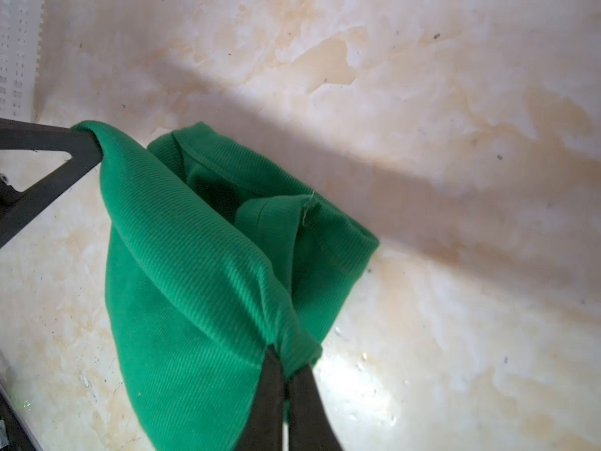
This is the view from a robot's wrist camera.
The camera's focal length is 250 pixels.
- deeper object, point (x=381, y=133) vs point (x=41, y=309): point (x=41, y=309)
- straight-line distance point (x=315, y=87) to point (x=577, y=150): 12.8 centimetres
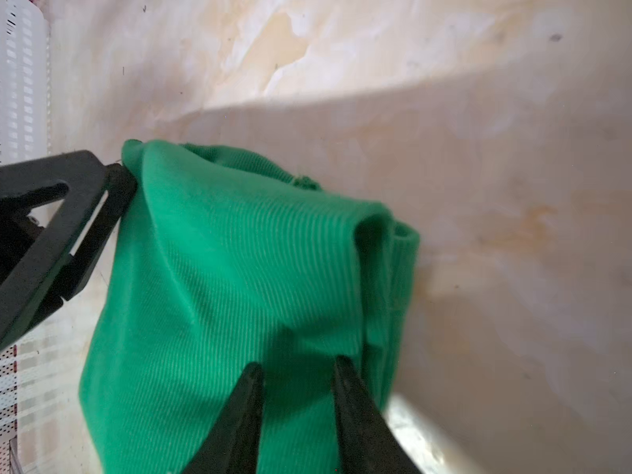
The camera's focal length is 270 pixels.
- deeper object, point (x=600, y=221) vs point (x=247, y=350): point (x=247, y=350)
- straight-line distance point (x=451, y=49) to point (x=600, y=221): 6.1 centimetres
